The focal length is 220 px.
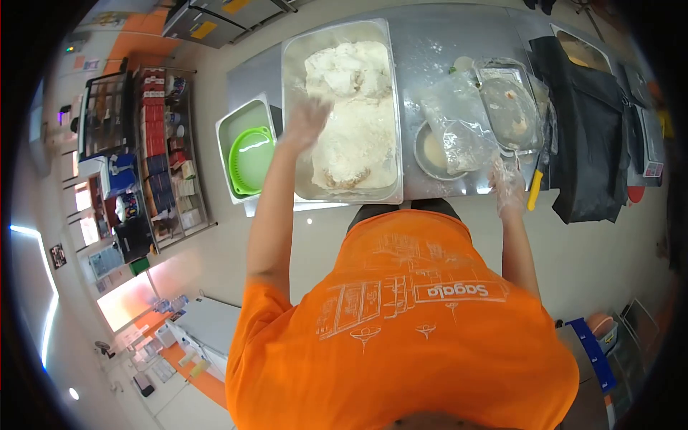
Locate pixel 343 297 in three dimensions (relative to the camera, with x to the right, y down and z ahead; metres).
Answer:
(-0.006, 0.097, 0.258)

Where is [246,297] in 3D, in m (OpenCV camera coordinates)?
(-0.179, 0.141, 0.343)

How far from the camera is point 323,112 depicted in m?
0.411

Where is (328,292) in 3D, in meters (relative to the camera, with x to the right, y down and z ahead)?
(-0.026, 0.097, 0.278)

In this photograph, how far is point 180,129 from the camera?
1755mm

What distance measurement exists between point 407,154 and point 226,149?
639 mm

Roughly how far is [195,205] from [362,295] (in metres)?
2.533

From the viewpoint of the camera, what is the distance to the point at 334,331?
21.7 centimetres

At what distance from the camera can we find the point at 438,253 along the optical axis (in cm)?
32.4

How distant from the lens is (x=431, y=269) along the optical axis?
10.94 inches

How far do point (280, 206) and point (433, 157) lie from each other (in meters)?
0.459

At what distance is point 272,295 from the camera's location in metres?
0.332

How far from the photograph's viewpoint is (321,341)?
21.1 cm

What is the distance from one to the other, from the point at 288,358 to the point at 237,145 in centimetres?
71.3

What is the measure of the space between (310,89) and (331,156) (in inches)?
10.03

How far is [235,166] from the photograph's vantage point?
729mm

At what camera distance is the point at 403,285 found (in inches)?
10.19
